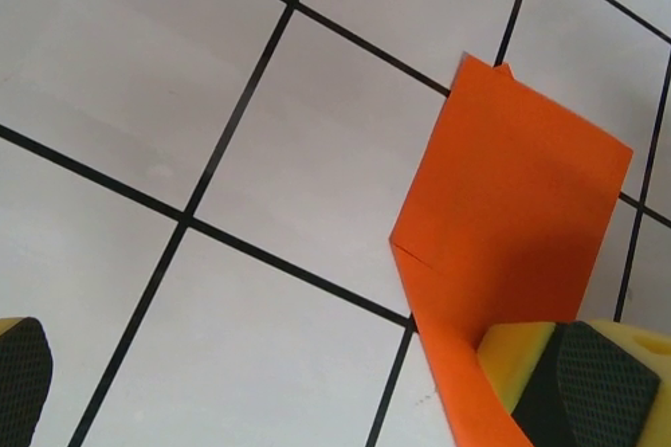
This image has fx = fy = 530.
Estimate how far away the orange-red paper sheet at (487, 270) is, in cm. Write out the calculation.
Actual size ≈ 15.0 cm
Edge pixels: (445, 412), (541, 97)
Size in pixels = √((541 - 445)² + (412 - 97)²) = 329 px
Depth = focal length · actual size / size in pixels = 530 · 15.0 / 329 = 24.2 cm
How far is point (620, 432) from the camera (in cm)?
7.8
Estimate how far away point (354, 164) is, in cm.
21.9
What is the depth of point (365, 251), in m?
0.213
